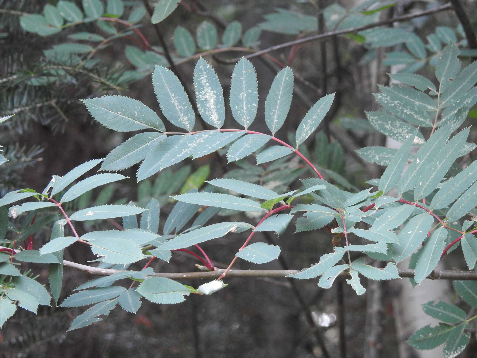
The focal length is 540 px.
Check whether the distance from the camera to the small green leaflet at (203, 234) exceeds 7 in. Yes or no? Yes.
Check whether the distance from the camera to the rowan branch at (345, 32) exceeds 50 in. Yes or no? No.
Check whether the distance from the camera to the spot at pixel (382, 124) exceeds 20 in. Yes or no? No.
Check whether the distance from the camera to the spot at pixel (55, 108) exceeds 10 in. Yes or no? Yes.
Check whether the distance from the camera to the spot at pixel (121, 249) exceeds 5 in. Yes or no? Yes.
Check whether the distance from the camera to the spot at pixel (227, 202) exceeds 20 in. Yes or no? No.
